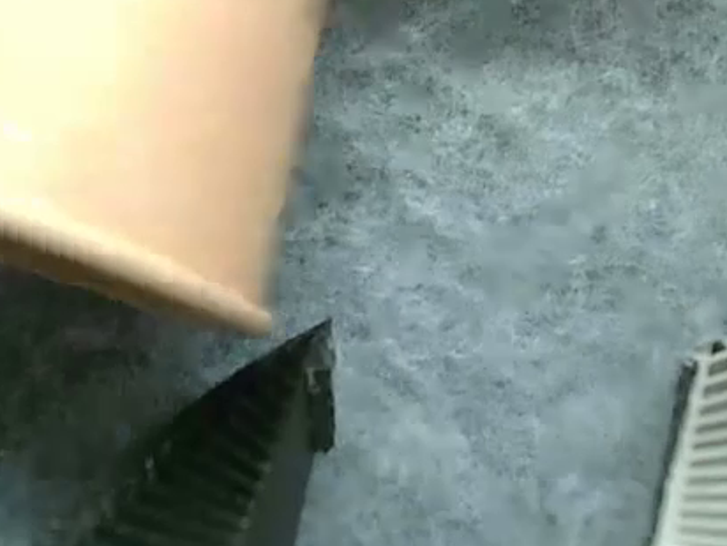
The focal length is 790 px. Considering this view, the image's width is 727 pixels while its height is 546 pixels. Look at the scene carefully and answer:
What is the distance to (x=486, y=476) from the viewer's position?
0.455 feet

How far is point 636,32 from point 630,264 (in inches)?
1.66

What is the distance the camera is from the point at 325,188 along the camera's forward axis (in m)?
0.138

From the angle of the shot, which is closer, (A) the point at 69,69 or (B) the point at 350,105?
(A) the point at 69,69

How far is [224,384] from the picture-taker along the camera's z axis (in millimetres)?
112

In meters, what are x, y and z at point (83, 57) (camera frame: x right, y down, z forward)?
(-0.025, -0.019, 0.071)

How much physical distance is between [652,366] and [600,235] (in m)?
0.024

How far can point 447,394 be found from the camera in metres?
0.138

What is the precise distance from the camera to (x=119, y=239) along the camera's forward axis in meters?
0.071

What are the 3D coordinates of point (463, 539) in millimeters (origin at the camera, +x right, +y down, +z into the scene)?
(17, 45, 138)

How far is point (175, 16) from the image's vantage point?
0.078 m

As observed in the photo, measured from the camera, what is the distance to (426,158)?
0.140 metres

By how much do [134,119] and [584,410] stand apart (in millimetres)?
97

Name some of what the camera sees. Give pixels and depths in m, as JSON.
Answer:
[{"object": "grey cloth", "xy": [547, 158], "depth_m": 0.141}, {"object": "paper cup", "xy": [71, 30], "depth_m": 0.071}]

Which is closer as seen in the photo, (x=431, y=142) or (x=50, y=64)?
(x=50, y=64)

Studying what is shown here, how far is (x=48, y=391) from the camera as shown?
13.4 cm

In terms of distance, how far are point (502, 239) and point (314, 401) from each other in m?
0.045
